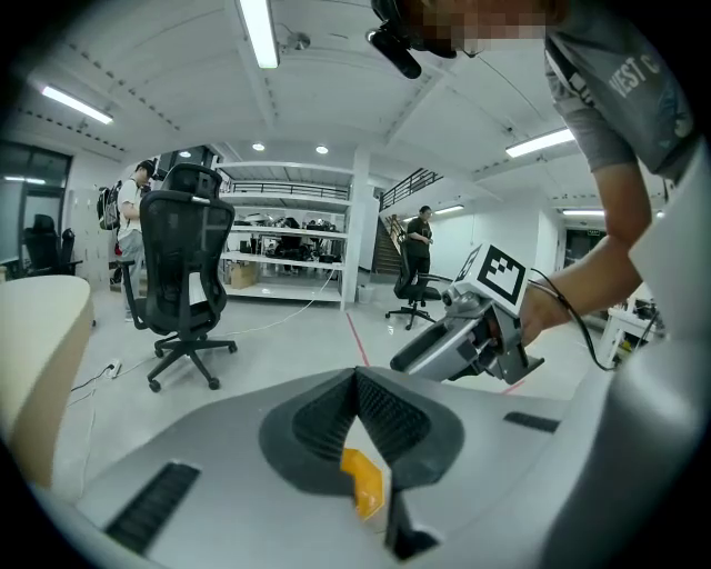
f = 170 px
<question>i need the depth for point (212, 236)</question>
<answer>Close to 73.4 cm.</answer>
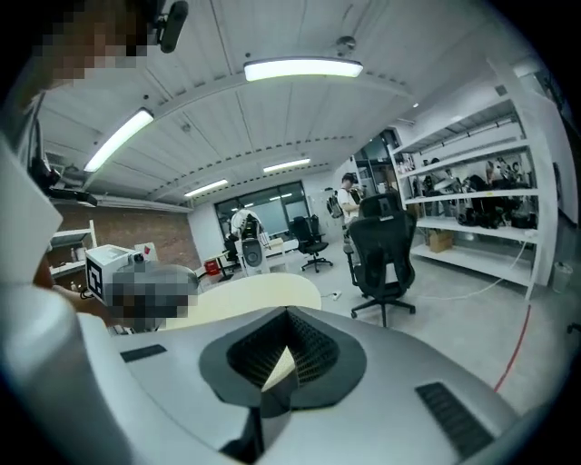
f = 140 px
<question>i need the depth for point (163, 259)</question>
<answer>Close to 316.4 cm.</answer>
